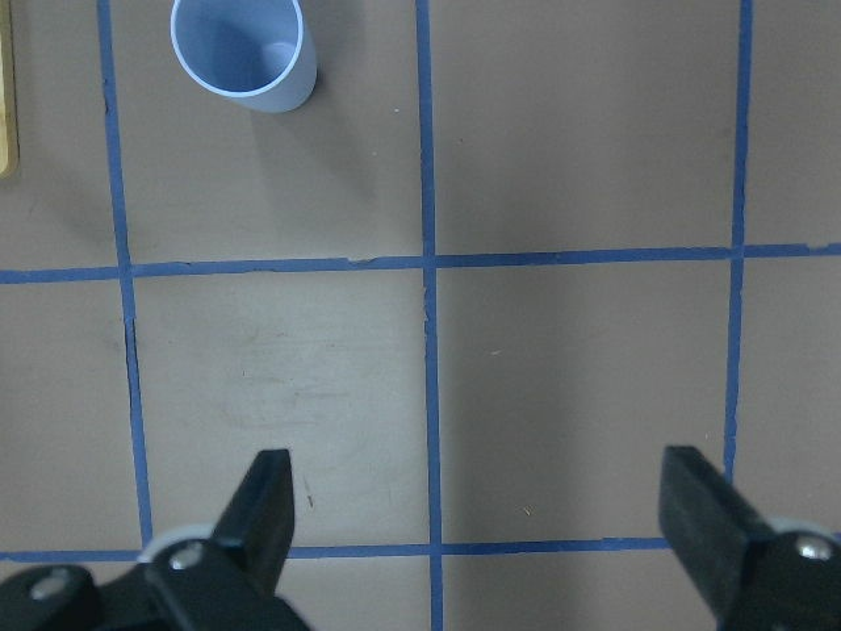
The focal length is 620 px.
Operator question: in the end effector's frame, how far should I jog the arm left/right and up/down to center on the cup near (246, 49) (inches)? Left: 6.1 in, then up: 6.6 in
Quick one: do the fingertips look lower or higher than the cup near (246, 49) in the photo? Lower
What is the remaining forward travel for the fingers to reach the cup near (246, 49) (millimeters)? Approximately 330 mm
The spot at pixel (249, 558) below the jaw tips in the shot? Yes
